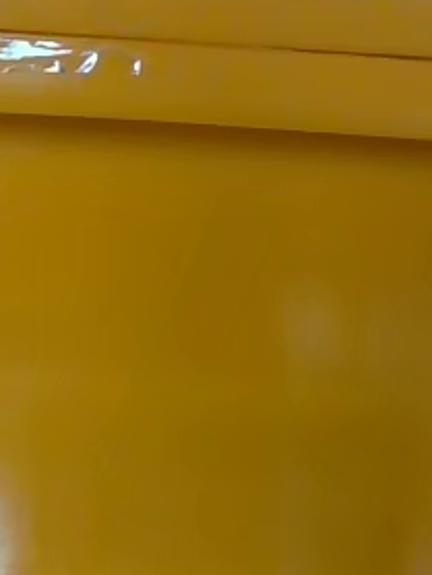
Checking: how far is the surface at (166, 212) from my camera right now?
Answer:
Maybe 23.4 centimeters.
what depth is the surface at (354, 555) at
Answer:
Depth: 28.3 centimeters.
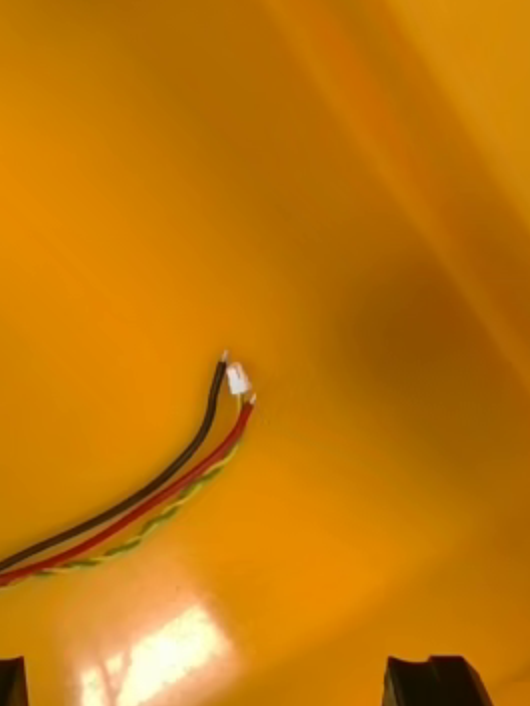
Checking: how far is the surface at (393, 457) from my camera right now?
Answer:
Maybe 18.1 centimeters.
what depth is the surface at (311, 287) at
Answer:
Depth: 16.3 centimeters.
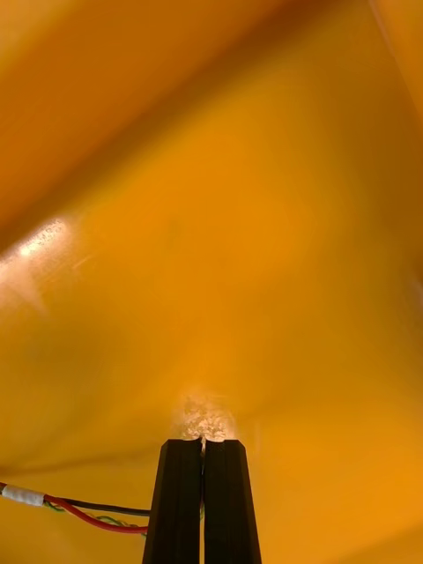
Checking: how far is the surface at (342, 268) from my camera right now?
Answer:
Maybe 12.8 centimeters.
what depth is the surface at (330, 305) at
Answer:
Depth: 13.3 centimeters.
